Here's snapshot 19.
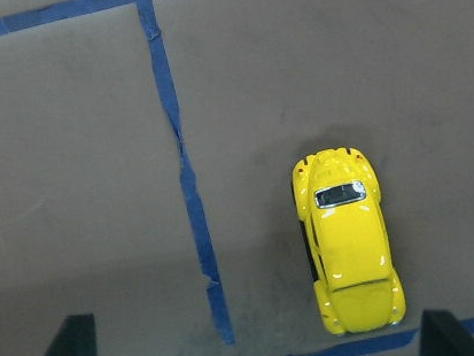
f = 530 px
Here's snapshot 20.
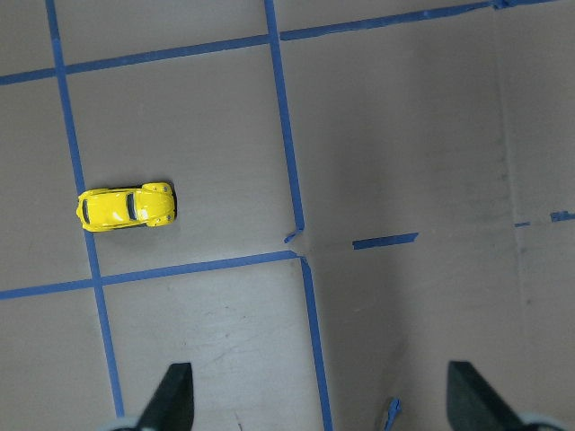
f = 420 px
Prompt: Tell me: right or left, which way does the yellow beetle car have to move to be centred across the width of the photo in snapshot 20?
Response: Right

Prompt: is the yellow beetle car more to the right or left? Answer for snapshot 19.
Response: Right

